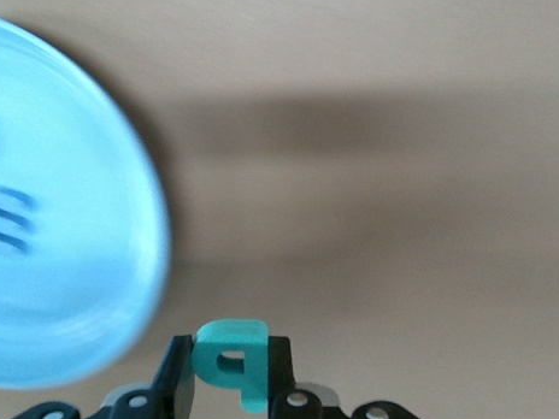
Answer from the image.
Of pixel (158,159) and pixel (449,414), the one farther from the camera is pixel (449,414).
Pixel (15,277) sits 25 cm from the camera.
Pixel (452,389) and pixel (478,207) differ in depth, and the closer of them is pixel (478,207).
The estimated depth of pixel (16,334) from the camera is 26 cm.
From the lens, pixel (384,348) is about 26 cm away.
